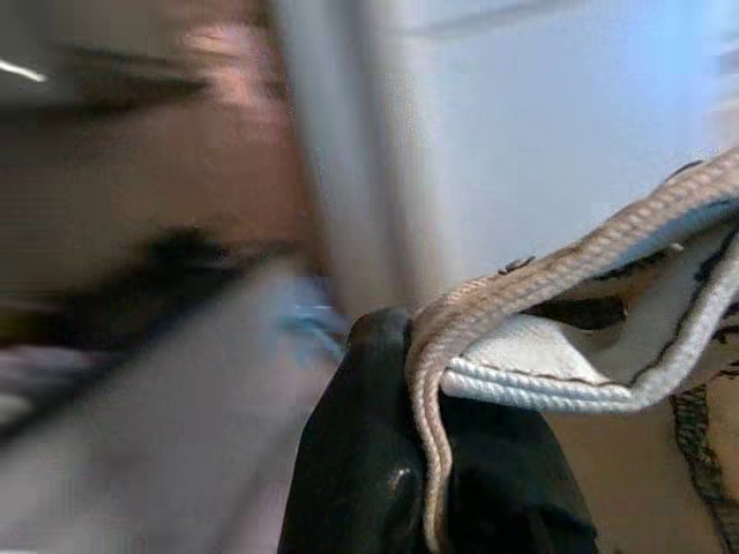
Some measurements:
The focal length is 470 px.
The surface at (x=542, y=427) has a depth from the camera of 63 millimetres.
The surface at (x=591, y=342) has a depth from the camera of 62 millimetres.
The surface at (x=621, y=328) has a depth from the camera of 62 millimetres.
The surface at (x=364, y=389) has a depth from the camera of 61 millimetres.
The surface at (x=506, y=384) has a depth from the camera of 57 millimetres.
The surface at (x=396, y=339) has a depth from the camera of 68 millimetres.
